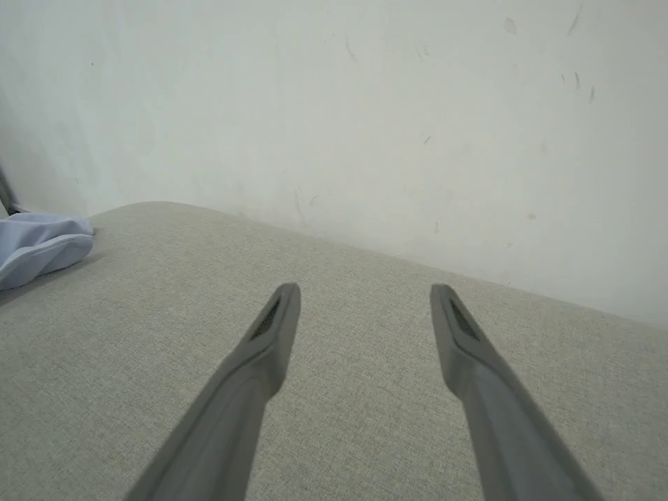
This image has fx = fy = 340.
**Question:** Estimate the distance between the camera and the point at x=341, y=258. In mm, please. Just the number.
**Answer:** 425

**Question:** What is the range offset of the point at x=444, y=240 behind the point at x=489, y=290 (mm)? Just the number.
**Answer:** 151

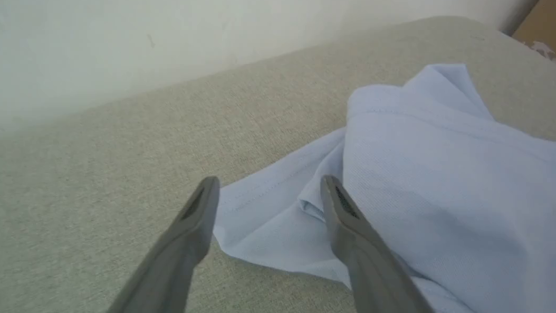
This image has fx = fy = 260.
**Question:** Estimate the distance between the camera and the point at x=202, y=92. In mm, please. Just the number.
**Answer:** 278

